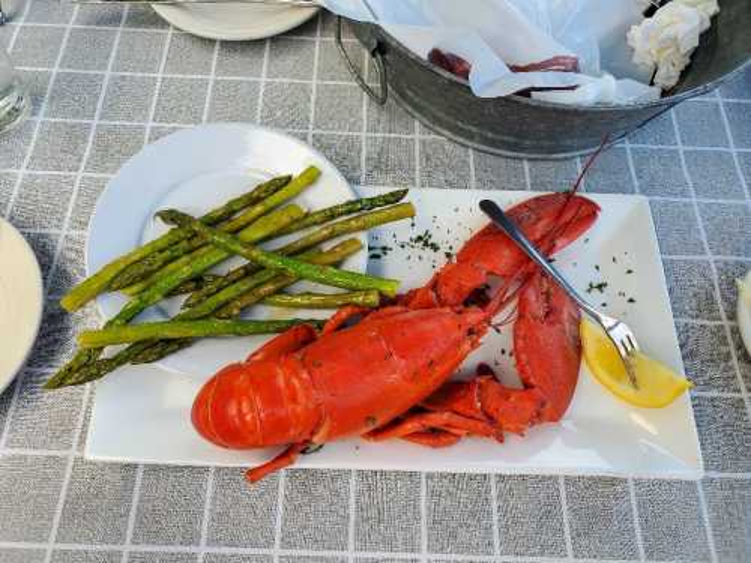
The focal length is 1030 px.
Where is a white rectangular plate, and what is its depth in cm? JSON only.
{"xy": [545, 449], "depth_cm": 62.2}
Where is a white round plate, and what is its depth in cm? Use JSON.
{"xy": [194, 192], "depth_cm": 69.2}
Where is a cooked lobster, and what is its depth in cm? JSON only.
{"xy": [415, 356], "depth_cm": 62.4}
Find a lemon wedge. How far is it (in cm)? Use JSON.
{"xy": [618, 377], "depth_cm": 63.7}
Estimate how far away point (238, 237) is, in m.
0.67
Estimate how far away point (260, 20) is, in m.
0.78
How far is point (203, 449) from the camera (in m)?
0.61
